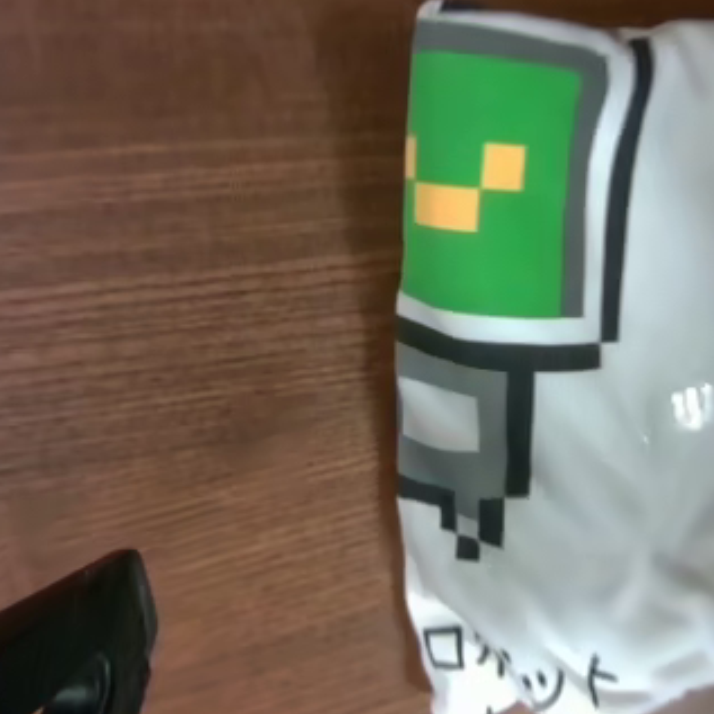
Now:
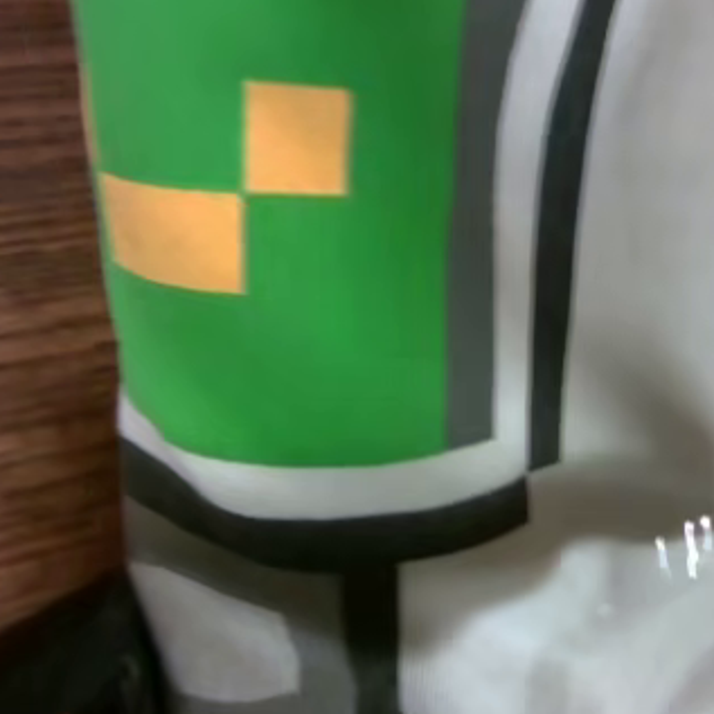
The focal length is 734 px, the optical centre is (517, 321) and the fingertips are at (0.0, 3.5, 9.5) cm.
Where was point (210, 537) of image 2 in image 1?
[439, 354]
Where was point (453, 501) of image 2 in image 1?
[562, 343]
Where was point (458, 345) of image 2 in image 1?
[567, 267]
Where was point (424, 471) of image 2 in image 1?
[548, 325]
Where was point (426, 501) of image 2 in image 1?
[548, 340]
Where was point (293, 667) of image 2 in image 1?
[478, 429]
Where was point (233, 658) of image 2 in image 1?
[448, 423]
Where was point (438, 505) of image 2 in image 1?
[554, 344]
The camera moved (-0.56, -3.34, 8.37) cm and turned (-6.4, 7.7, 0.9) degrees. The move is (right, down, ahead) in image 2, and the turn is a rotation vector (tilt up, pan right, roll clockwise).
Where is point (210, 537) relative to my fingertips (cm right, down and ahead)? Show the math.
Same point in image 1: (439, 354)
Lens distortion: small
Corrected for the turn = (439, 354) rotated by (6.4, -7.7, -0.9) degrees = (337, 274)
Disparity in y = 274 - 537 = -263 px
Pixels from centre = 274 - 321 = -47 px
Depth = (focal length · move down - pixels from centre · move ahead) / disparity = (734 · (-3.34) - (-47) · 8.37) / (-263) = (-2451.56 - (-393.39)) / (-263) = -2058.17 / (-263) = 7.8 cm
Right of the camera = (x - centre x) · depth / focal length = (210 - 517) · 7.8 / 734 = -3.3 cm
Down from the camera = (y - centre y) · depth / focal length = (537 - 321) · 7.8 / 734 = 2.3 cm
From the fingertips = (right, down, depth) - fingertips = (-3.3, 2.3, 7.8) - (0.0, 3.5, 9.5) = (-3.3, -1.2, -1.7) cm
Between the fingers? maybe
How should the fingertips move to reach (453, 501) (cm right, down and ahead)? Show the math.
Same point in image 1: (562, 343)
Lens distortion: small
Corrected for the turn = (562, 343) rotated by (6.4, -7.7, -0.9) degrees = (463, 261)
Disparity in y = 261 - 501 = -240 px
Pixels from centre = 261 - 321 = -60 px
Depth = (focal length · move down - pixels from centre · move ahead) / disparity = (734 · (-3.34) - (-60) · 8.37) / (-240) = (-2451.56 - (-502.2)) / (-240) = -1949.36 / (-240) = 8.1 cm
Right of the camera = (x - centre x) · depth / focal length = (453 - 517) · 8.1 / 734 = -0.7 cm
Down from the camera = (y - centre y) · depth / focal length = (501 - 321) · 8.1 / 734 = 2.0 cm
From the fingertips = (right, down, depth) - fingertips = (-0.7, 2.0, 8.1) - (0.0, 3.5, 9.5) = (-0.7, -1.5, -1.4) cm
Between the fingers? no
